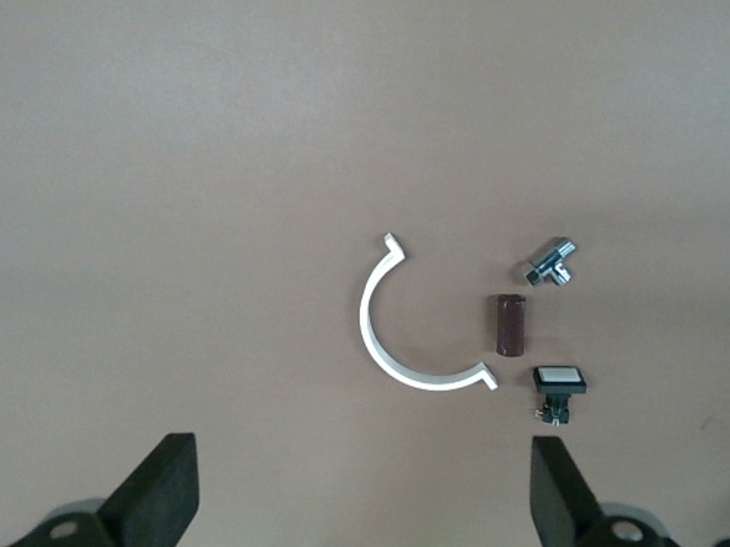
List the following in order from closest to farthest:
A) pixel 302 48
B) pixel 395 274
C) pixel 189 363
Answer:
pixel 302 48
pixel 395 274
pixel 189 363

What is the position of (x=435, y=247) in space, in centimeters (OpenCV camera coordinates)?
(7.5, -2.7, 59.6)

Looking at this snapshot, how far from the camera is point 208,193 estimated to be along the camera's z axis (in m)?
0.605

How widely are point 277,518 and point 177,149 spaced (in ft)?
1.448

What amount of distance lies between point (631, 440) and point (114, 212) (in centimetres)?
62.2

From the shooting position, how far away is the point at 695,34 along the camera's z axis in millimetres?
520

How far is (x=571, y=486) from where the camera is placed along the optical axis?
123 millimetres

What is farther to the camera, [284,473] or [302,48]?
[284,473]

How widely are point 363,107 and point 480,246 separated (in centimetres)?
18.7

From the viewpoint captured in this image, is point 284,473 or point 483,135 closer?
point 483,135

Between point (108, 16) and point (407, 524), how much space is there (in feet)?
2.109

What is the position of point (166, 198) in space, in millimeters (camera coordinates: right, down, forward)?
(-210, -80, 611)

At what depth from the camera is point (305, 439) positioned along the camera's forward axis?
664mm

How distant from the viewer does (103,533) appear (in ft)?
0.386

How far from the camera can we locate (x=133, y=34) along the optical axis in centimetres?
57.3

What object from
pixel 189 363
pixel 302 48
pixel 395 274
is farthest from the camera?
pixel 189 363

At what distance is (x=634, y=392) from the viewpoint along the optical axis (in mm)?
613

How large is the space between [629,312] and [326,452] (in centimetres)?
37.4

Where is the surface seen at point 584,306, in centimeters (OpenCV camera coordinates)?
(23.5, 3.5, 59.5)

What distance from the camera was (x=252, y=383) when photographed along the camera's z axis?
2.143 feet

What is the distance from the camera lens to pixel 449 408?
0.638 meters

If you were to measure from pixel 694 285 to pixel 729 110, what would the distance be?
18.2 cm

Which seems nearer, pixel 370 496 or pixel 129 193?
pixel 129 193
